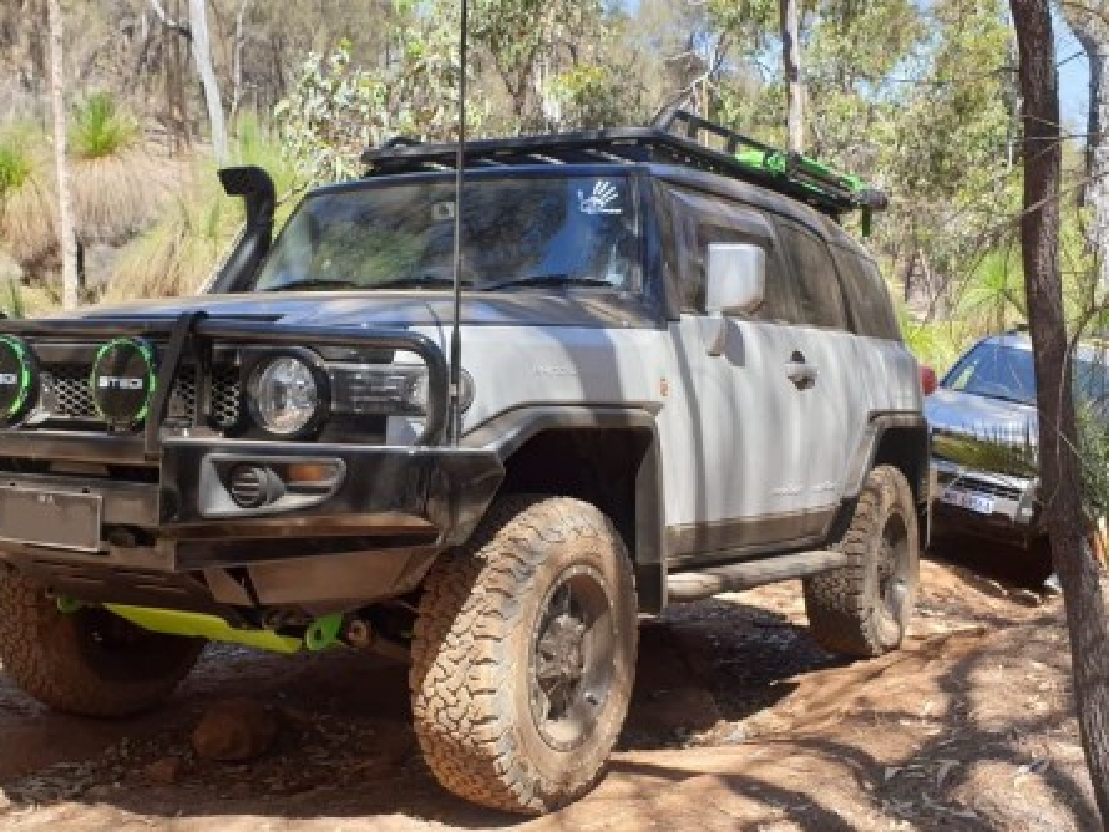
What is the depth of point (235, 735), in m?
4.895
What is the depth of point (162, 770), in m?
4.688
